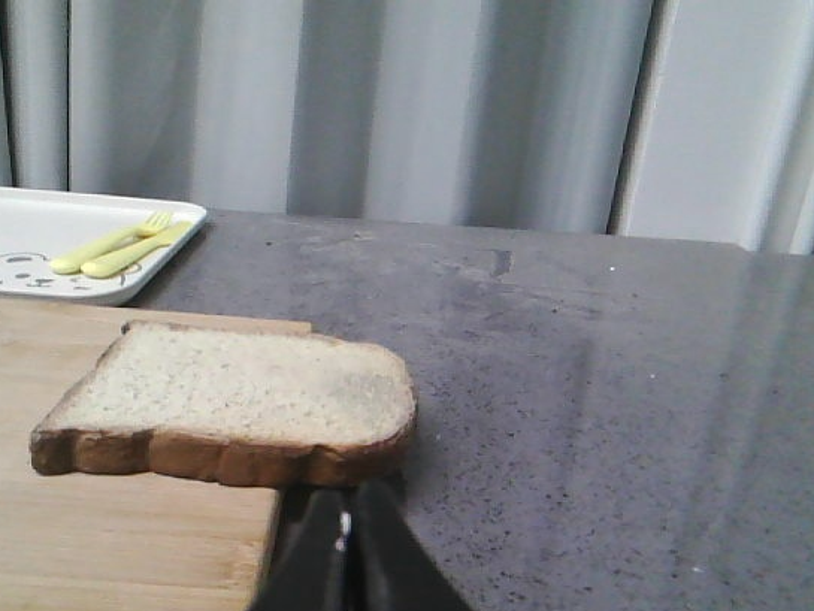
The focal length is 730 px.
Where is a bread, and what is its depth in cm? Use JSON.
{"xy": [226, 407], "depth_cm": 28.8}
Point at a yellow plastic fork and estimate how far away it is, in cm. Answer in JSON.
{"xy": [70, 262], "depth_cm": 51.4}
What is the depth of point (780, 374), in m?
0.437
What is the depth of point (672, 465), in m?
0.332
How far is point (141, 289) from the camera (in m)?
0.502
